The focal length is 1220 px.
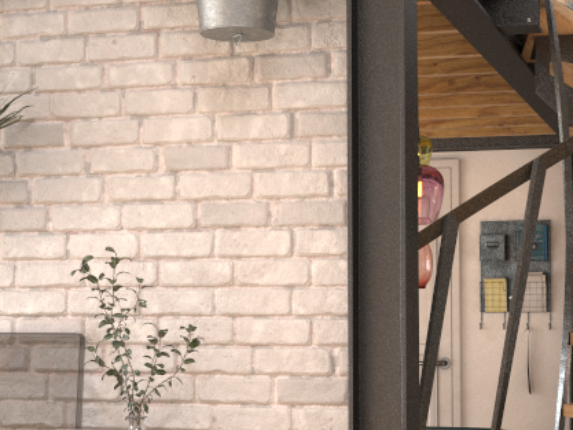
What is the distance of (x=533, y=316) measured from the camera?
24.3ft

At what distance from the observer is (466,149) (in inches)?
294

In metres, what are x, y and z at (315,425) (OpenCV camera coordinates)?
(0.07, 0.50, 2.90)

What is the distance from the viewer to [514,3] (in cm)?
411

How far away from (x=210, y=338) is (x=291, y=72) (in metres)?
0.68

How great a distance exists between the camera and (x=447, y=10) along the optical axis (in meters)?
3.78

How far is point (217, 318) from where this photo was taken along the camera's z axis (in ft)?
9.85

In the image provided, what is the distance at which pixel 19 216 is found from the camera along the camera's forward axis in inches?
126

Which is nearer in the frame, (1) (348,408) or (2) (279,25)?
(1) (348,408)

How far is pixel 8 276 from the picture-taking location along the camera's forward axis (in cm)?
320

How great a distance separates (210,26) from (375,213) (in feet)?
1.86

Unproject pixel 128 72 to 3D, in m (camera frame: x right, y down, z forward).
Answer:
(-0.39, -0.36, 3.12)

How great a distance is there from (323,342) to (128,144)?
71 centimetres

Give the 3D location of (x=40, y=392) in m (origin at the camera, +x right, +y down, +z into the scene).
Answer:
(-0.62, 0.45, 3.13)

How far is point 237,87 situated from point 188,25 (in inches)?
8.0

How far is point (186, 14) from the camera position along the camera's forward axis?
308 cm

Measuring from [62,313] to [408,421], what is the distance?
3.13 ft

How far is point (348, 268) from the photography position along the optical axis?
9.18 ft

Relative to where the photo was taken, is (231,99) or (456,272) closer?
(231,99)

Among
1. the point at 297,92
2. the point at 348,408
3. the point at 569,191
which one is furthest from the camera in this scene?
the point at 569,191

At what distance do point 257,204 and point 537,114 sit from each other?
3.52 metres

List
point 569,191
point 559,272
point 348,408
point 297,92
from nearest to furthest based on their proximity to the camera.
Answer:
point 348,408, point 297,92, point 569,191, point 559,272

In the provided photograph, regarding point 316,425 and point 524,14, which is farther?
point 524,14
